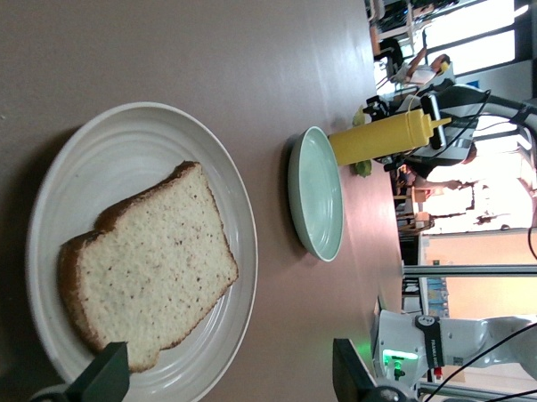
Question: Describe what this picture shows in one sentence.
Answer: A sideways view of a table holding a slice of bread on a white plate, a small pale green dish and a yellow squeeze bottle, with robot arms, people and bright windows beyond.

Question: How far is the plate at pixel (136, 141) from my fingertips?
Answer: 14.3 centimeters

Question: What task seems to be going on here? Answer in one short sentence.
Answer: A robot seems to be set up for a food preparation task, perhaps making a sandwich.

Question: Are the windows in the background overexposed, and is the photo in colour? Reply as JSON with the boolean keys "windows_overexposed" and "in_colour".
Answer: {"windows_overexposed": true, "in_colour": true}

